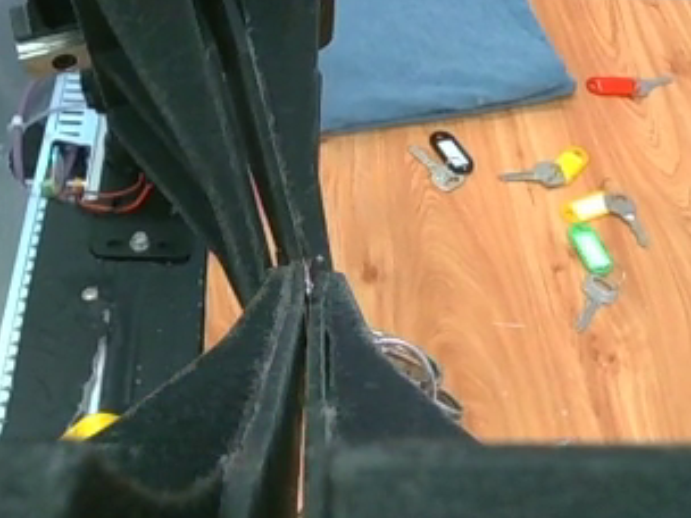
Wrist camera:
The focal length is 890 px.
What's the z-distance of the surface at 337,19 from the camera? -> The surface at 337,19 sits about 77.8 cm away.
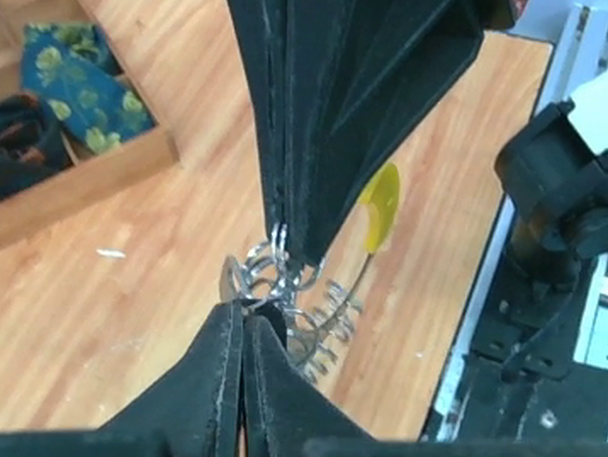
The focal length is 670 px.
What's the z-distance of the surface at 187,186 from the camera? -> The surface at 187,186 sits about 61.2 cm away.
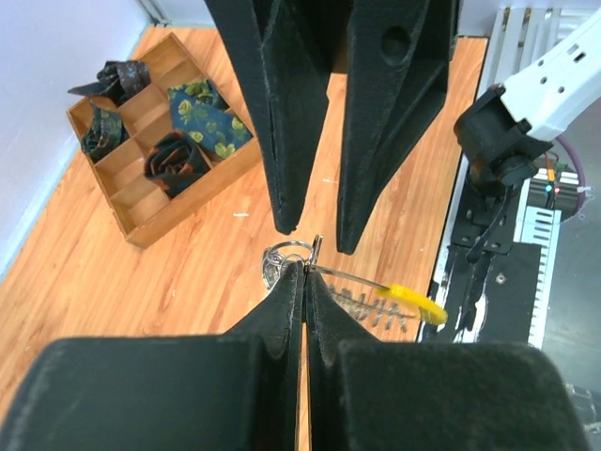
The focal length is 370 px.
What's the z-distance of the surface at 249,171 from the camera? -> The surface at 249,171 sits about 60.1 cm away.
